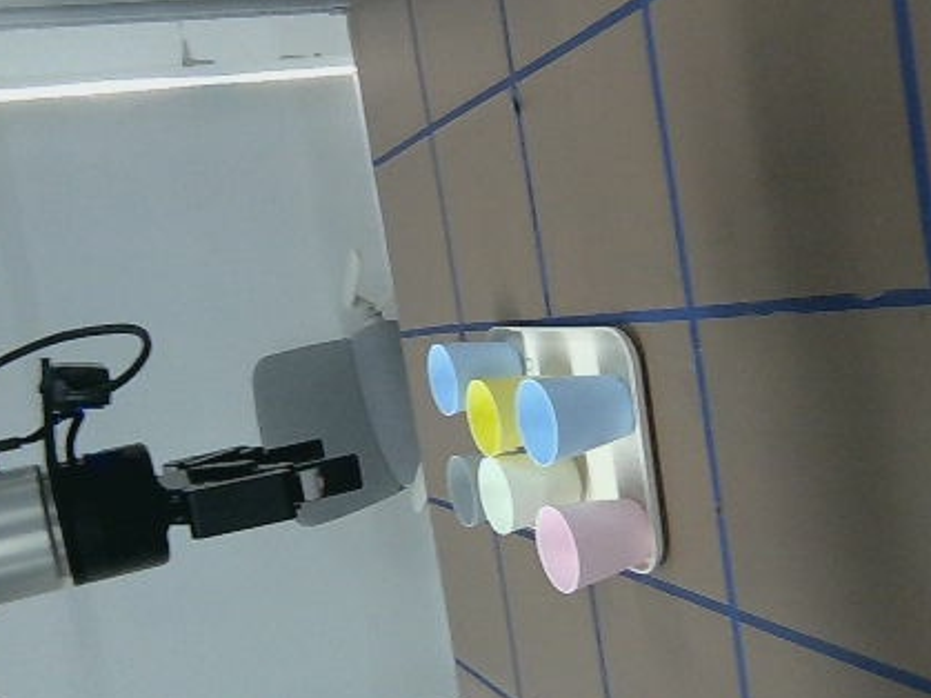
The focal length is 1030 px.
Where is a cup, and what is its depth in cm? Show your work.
Pixel: (592, 541)
Endpoints: (538, 556), (648, 519)
Size in pixels = √((648 - 538)² + (556 - 519)²) = 116 px
True size ≈ 10.4 cm
Distance from the camera = focal length × true size / size in pixels = 1030 × 10.4 / 116 = 92.3 cm
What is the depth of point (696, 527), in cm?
84.4
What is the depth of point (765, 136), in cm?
68.2
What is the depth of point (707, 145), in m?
0.740
